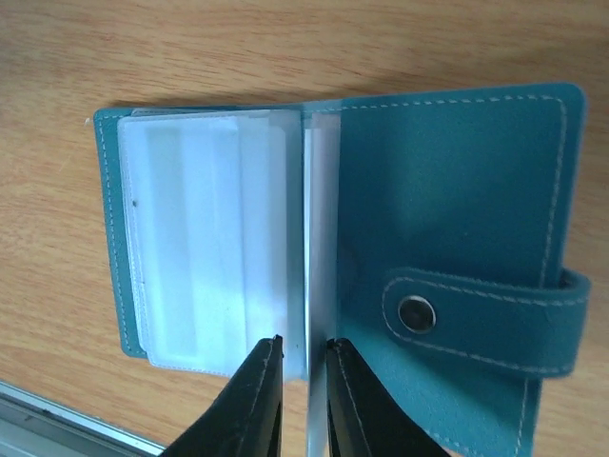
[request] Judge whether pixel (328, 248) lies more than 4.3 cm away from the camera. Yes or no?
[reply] Yes
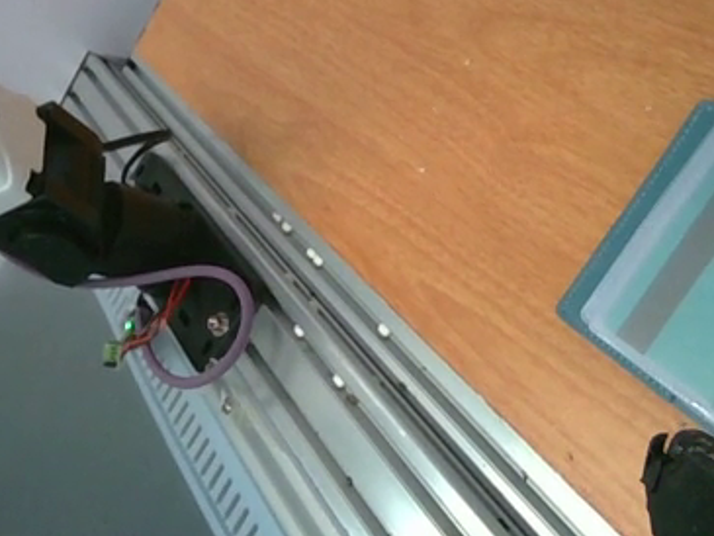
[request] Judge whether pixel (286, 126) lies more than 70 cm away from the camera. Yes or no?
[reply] No
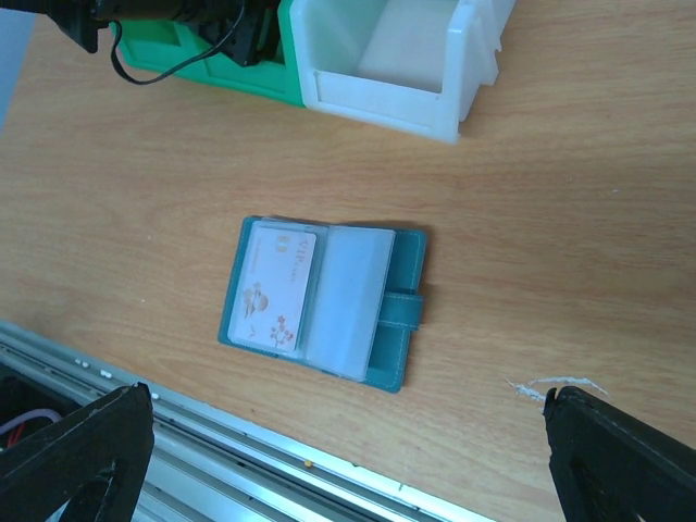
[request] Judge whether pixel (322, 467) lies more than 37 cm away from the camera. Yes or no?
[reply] No
